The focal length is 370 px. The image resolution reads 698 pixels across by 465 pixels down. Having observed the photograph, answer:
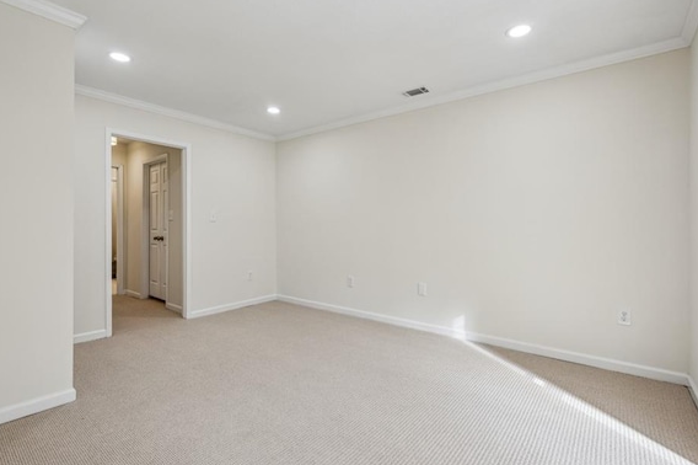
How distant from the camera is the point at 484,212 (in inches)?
141

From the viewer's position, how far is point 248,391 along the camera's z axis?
8.33 ft

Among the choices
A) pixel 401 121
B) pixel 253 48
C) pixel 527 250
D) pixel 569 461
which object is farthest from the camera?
pixel 401 121

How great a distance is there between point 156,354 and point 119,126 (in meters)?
2.37

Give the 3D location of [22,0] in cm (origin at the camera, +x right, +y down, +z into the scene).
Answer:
(-189, -134, 210)

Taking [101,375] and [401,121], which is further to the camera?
[401,121]

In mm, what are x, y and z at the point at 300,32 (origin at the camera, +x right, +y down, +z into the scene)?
(-335, -1370, 2535)

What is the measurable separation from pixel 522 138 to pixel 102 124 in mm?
4070

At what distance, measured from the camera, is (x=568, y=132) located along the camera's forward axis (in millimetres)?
3112

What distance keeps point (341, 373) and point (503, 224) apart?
197cm

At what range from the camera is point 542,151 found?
324 centimetres

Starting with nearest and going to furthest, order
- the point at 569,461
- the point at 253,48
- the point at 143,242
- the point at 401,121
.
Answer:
the point at 569,461 < the point at 253,48 < the point at 401,121 < the point at 143,242

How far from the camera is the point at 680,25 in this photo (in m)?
2.50

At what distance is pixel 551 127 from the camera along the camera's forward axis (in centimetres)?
319

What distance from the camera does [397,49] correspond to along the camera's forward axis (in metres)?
2.81

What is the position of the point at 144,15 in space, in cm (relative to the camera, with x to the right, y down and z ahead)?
(-129, -137, 231)

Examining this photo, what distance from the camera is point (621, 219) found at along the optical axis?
2881mm

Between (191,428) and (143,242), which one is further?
(143,242)

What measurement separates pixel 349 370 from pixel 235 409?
3.08 ft

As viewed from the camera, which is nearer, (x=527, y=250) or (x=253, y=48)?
(x=253, y=48)

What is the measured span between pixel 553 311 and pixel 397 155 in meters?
2.20

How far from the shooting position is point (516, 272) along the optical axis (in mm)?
3398

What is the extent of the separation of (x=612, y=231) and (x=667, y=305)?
616mm
